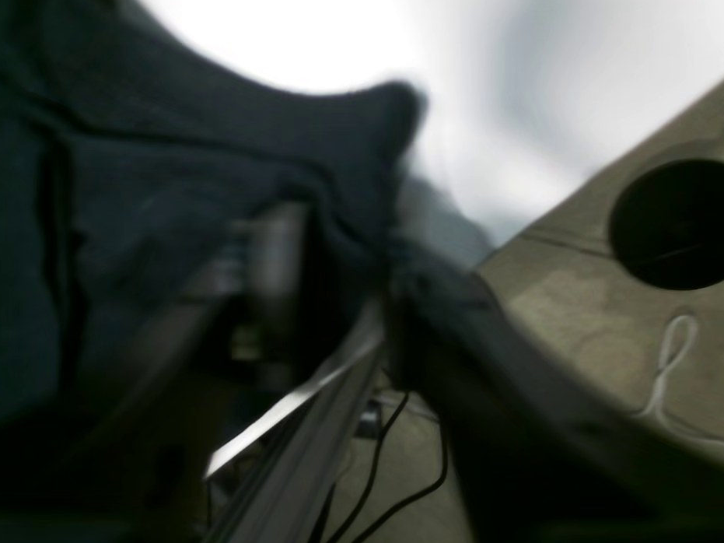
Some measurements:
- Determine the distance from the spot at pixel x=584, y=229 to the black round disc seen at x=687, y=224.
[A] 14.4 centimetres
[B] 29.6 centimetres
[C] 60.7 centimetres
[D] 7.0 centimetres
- [A]
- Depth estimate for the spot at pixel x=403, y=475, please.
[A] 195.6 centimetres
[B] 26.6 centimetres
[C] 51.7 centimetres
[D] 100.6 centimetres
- [D]
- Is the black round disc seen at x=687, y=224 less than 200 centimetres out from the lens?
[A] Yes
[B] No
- [A]
